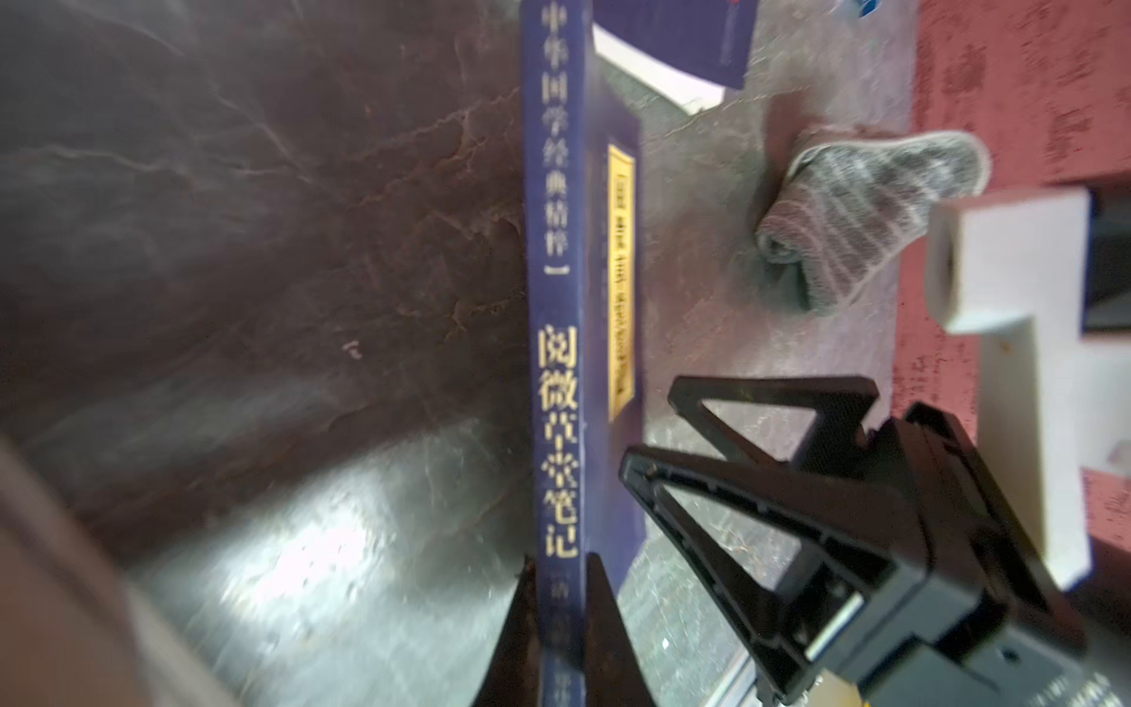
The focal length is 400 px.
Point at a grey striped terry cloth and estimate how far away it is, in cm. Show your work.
Location: (866, 180)
Edge pixels: (814, 130), (909, 243)
Span in the image = √((909 - 814)² + (243 - 130)²) = 148 px
Physical span ≈ 8.7 cm
Depth = focal length × physical span / span in the image = 400 × 8.7 / 148 = 23.5 cm
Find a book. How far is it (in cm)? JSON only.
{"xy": [677, 45], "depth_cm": 16.3}
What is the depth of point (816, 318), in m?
0.32
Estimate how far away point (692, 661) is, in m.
0.26
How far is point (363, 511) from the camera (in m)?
0.12
